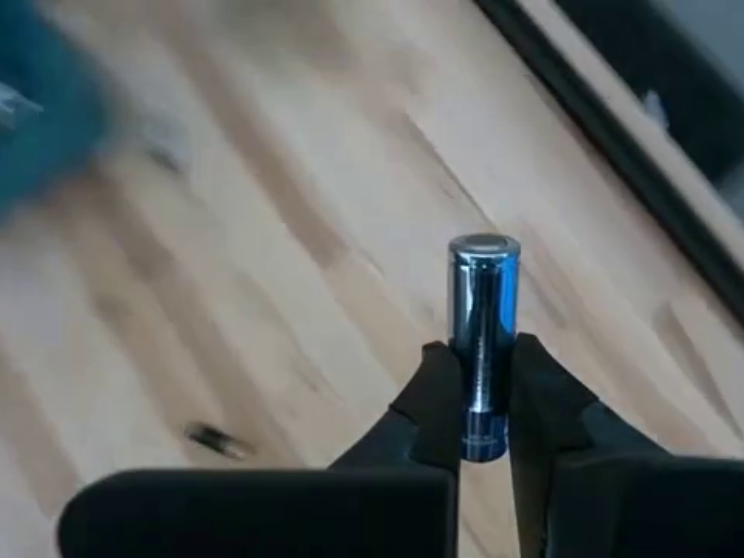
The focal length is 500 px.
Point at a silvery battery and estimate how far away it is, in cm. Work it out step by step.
Location: (482, 310)
Endpoints: (453, 348), (512, 348)
Size in the image = 512 - 453 = 59 px
Actual size ≈ 1.1 cm
Depth = focal length × actual size / size in the image = 500 × 1.1 / 59 = 9.3 cm
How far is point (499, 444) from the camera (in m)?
0.087
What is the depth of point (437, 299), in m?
0.384
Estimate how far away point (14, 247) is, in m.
0.438
